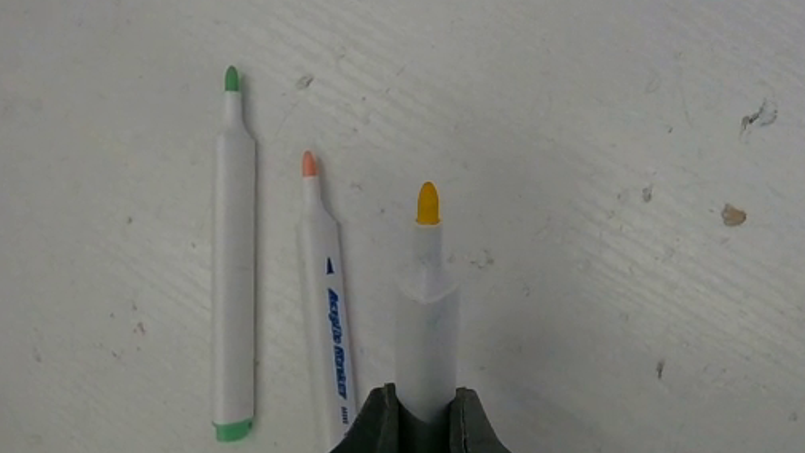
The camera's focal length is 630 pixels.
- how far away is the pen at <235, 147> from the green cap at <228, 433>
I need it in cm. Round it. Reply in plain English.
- The actual distance between the green cap at <228, 433> and the pen at <235, 147> is close to 9 cm.
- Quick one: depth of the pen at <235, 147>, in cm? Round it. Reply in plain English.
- The pen at <235, 147> appears at a camera distance of 18 cm.
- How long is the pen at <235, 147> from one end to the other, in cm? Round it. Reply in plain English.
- The actual length of the pen at <235, 147> is close to 11 cm.
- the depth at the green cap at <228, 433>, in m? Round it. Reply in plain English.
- From where the picture was taken, the green cap at <228, 433> is about 0.19 m away.
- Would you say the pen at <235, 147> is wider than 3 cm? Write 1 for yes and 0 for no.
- 0
